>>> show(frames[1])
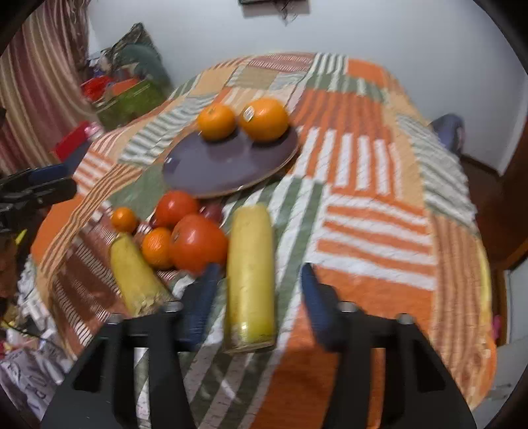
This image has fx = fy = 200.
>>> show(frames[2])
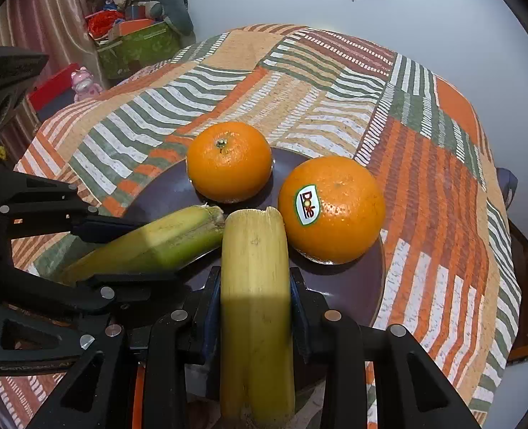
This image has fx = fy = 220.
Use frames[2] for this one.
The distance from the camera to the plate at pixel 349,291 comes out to 13 cm.
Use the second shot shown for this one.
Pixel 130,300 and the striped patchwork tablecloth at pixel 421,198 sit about 24 cm from each other.
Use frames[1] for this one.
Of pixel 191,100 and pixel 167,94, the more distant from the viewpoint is pixel 167,94.
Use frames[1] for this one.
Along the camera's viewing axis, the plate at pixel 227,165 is 26 cm out.
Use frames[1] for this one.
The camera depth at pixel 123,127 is 40 cm.
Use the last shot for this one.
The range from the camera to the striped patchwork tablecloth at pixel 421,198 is 17 cm.
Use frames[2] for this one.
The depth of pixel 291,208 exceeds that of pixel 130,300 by 3 cm.
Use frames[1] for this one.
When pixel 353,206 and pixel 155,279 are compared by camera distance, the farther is pixel 353,206.
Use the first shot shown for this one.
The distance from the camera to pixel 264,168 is 23 cm.
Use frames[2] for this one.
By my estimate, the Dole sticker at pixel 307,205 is 11 cm from the camera.
